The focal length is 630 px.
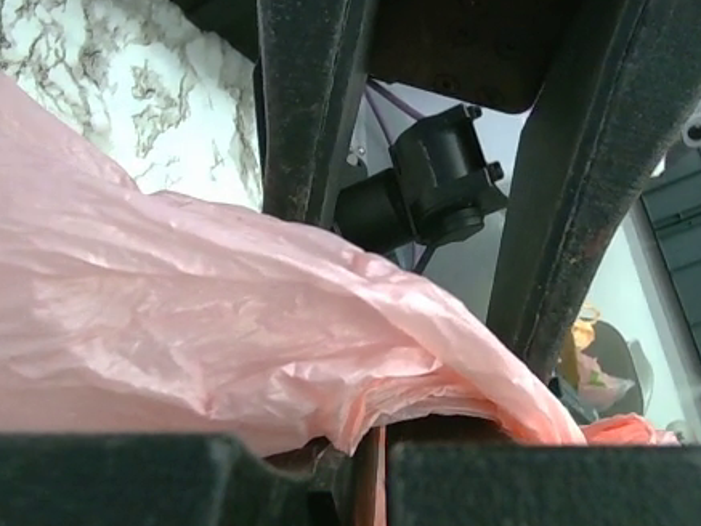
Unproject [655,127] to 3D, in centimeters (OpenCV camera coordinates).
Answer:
(4.1, -1.8, 8.0)

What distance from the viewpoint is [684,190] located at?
244.1 cm

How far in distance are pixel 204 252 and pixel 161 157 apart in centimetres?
32.0

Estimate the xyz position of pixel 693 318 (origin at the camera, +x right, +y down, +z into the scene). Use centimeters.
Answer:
(127.4, 20.7, 221.2)

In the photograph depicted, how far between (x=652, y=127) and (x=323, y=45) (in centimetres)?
4.5

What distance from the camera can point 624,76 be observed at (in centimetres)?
7.9

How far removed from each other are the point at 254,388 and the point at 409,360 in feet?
0.07

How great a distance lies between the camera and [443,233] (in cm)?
44.6

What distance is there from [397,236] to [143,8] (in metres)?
0.23

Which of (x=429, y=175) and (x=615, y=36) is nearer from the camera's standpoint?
(x=615, y=36)

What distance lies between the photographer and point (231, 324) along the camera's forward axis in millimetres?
85

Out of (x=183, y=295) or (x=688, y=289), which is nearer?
(x=183, y=295)

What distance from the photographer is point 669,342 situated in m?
2.19

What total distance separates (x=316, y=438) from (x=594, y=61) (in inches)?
2.52

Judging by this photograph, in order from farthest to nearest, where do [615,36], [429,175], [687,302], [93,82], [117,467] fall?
[687,302] → [429,175] → [93,82] → [615,36] → [117,467]

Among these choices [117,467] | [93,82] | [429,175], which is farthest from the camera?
[429,175]

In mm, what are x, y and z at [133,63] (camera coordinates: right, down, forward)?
(-131, -122, 395)

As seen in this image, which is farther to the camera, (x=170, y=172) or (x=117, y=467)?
(x=170, y=172)

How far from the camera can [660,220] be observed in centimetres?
243.4

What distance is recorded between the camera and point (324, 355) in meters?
0.09

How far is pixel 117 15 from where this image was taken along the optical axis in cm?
39.8

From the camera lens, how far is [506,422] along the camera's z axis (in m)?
0.09

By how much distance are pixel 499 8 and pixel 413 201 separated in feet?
1.12
